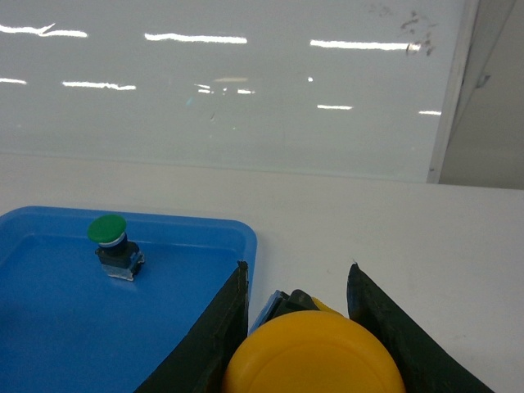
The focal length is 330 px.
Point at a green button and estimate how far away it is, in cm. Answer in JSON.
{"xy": [108, 227], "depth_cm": 33.6}
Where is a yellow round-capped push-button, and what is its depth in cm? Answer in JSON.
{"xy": [303, 351], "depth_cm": 6.5}
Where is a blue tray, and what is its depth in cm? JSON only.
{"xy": [83, 331], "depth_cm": 33.4}
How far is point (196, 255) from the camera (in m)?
0.404
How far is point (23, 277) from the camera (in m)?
0.381
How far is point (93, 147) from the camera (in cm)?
56.8
